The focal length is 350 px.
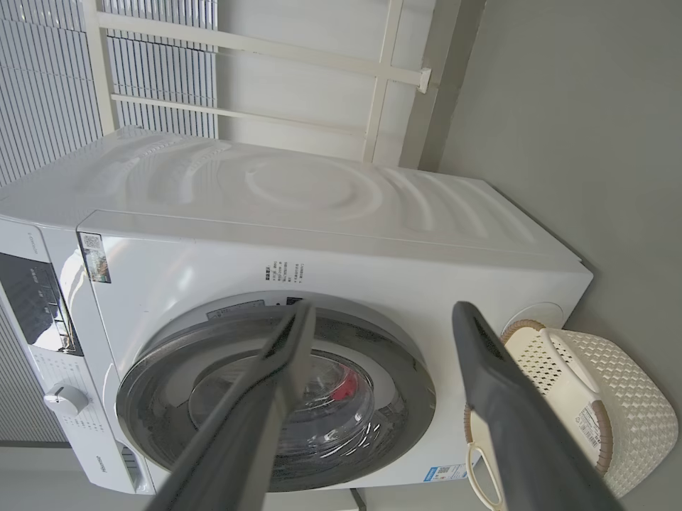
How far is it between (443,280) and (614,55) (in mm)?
474

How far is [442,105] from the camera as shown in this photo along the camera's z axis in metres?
1.146

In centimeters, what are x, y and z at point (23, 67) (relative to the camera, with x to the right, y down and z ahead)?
(-103.8, -61.4, 122.1)

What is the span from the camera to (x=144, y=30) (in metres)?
1.162

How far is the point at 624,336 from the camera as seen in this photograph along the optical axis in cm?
46.3

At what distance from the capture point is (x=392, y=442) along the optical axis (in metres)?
0.609

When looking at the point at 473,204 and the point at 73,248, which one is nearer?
the point at 73,248

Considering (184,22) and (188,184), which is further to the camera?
(184,22)

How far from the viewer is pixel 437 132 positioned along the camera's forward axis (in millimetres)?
1187

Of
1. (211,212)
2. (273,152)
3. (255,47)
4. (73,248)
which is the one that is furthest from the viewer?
(255,47)

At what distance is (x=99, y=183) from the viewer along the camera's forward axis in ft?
1.698

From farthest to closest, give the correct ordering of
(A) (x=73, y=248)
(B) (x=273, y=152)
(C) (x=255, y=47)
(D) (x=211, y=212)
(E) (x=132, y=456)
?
(C) (x=255, y=47) → (B) (x=273, y=152) → (E) (x=132, y=456) → (D) (x=211, y=212) → (A) (x=73, y=248)

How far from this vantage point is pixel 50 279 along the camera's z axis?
1.434 feet

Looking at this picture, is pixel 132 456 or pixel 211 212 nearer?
pixel 211 212

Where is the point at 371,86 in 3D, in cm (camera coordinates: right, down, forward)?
(11.3, -61.6, 131.4)

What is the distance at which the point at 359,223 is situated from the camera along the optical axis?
532 millimetres

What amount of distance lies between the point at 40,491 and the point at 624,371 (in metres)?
2.525

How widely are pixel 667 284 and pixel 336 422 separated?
595 mm

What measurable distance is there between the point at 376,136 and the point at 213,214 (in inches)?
41.84

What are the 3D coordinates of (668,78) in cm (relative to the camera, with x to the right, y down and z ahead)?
(44.8, -24.6, 44.4)

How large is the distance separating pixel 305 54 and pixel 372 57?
0.820 ft

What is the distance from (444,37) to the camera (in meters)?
1.109

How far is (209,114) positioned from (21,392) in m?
1.688
